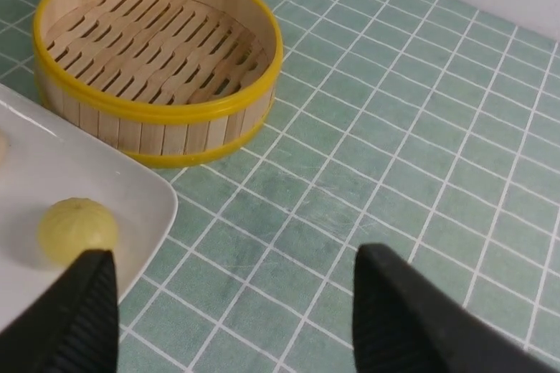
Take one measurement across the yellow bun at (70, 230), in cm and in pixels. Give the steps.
Actual span ≈ 5.3 cm
Edge pixels: (39, 241), (113, 216)
Apparent span = √((113 − 39)² + (241 − 216)²) = 78 px
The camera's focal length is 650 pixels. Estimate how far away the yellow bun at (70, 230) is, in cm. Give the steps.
Depth = focal length × actual span / apparent span = 650 × 5.3 / 78 = 44.2 cm
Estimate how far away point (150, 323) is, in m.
0.450
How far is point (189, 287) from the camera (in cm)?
47.5
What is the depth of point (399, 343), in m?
0.093
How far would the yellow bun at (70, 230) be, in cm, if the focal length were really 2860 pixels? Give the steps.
Depth = focal length × actual span / apparent span = 2860 × 5.3 / 78 = 194.3 cm
